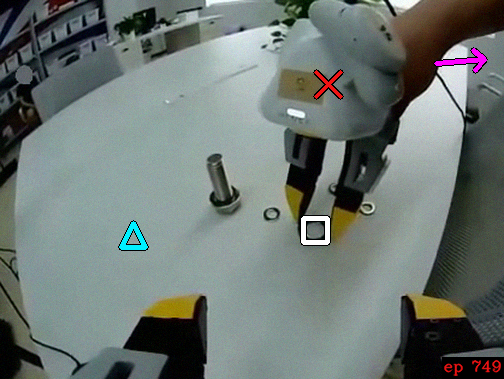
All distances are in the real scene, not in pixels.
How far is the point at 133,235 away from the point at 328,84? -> They're about 0.274 m apart.
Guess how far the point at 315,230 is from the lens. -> Approximately 0.257 m.
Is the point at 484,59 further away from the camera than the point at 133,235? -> Yes
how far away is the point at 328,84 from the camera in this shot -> 0.109 m, roughly.
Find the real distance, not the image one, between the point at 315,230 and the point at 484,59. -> That's roughly 2.606 m.
